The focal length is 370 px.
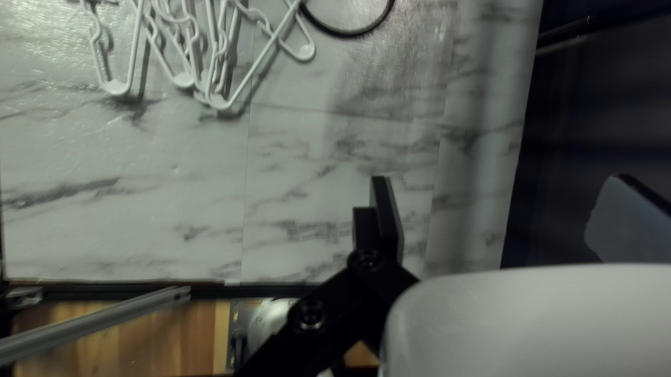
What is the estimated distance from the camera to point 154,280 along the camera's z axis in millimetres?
480

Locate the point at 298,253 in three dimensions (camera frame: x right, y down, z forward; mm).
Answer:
(-55, 87, 529)

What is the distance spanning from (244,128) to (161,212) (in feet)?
0.49

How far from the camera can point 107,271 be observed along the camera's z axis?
0.46 m

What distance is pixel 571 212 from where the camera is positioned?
2.296ft

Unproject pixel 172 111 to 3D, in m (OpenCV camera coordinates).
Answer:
(-0.203, -0.100, 0.456)

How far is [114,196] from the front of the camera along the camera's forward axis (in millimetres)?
453

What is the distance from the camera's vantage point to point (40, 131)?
421mm

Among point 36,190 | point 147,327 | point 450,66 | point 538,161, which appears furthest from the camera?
point 538,161

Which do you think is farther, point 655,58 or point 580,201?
point 580,201

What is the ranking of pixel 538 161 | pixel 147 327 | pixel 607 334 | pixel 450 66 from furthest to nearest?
1. pixel 538 161
2. pixel 450 66
3. pixel 147 327
4. pixel 607 334

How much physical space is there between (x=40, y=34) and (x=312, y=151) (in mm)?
332

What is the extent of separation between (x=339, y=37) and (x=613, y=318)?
49.9 cm

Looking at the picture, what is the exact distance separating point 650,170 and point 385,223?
0.66 m

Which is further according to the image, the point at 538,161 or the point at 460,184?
the point at 538,161

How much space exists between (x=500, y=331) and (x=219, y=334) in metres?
0.52

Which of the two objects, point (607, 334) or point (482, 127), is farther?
point (482, 127)

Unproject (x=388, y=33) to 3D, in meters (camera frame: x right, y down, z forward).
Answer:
(0.073, -0.225, 0.523)

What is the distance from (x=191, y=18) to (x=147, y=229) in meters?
0.26

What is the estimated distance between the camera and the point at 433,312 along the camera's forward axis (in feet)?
0.23

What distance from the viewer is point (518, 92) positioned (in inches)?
23.54

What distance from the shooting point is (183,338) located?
502 millimetres

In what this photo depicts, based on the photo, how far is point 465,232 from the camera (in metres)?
0.60
